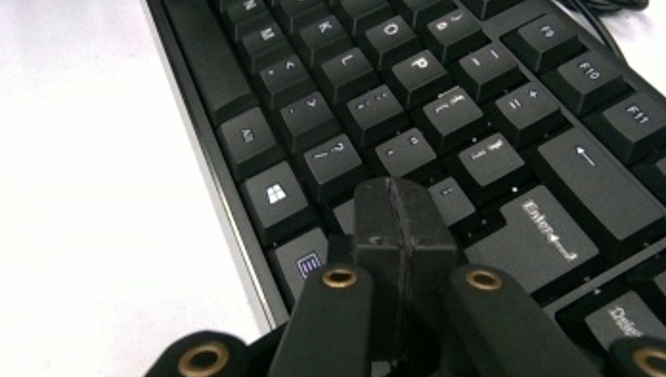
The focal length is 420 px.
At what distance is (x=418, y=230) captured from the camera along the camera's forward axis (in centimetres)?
7.5

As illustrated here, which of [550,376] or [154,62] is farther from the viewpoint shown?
[154,62]

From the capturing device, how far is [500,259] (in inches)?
4.01

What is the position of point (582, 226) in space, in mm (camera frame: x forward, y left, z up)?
(104, -64, -10)

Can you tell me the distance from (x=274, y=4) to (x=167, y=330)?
12.2cm

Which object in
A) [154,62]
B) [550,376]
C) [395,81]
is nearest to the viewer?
[550,376]

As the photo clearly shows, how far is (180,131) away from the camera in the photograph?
0.525 ft

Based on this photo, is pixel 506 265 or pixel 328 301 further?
pixel 506 265

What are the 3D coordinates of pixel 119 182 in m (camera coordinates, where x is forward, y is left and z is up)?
(0.155, 0.078, 0.002)

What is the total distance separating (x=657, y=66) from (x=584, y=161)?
0.224ft

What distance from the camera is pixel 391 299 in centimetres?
7.4

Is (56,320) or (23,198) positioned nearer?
(56,320)

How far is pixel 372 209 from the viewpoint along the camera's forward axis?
0.269 feet

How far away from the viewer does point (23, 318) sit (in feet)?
0.448

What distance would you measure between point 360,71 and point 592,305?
92 mm

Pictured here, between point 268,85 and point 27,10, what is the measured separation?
16.0cm

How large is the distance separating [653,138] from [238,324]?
12.6cm

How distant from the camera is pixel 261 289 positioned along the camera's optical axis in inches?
4.49

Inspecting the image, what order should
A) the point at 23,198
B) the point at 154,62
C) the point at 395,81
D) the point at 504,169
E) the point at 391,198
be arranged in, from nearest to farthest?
the point at 391,198 < the point at 504,169 < the point at 395,81 < the point at 23,198 < the point at 154,62

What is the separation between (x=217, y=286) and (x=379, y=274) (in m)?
0.073

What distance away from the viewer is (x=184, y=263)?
13.5 cm

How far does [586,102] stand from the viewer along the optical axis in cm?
11.7

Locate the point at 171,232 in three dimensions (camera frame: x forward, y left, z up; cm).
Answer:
(14.1, 5.4, -1.5)
